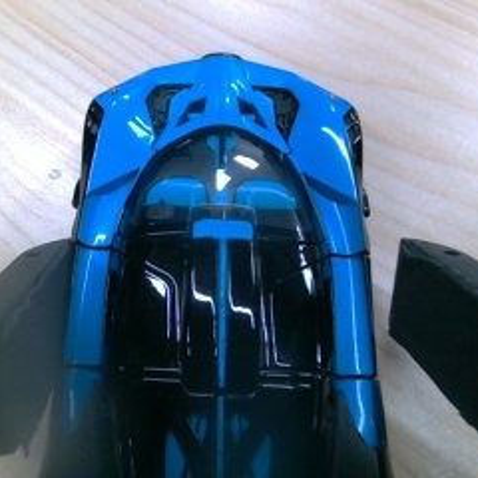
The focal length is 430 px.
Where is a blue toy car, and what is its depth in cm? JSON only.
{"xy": [220, 385], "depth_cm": 6.8}
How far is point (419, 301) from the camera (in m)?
0.08
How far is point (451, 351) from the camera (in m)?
0.07
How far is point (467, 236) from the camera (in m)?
0.12
